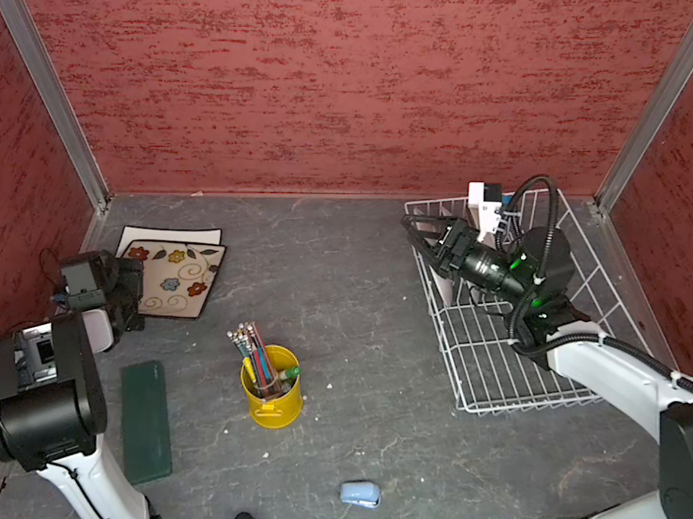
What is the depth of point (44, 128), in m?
1.05
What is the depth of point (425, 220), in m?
0.73
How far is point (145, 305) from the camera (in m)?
1.00
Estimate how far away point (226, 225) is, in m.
1.19
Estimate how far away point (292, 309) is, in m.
1.05
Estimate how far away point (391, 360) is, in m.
0.98
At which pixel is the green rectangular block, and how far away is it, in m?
(143, 402), 0.905 m
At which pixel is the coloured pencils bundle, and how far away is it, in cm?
(257, 362), 81.9 cm
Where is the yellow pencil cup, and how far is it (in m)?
(274, 396), 0.811 m
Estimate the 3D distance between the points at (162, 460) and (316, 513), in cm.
25.7
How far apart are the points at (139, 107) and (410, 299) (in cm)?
68.4
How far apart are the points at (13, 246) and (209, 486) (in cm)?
54.1
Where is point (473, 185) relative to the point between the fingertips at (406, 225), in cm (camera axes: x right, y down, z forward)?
9.4, -5.6, -2.1
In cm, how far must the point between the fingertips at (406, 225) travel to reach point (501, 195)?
14.1
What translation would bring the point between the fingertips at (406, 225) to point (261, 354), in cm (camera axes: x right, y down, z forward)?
-22.0, 20.1, 4.3
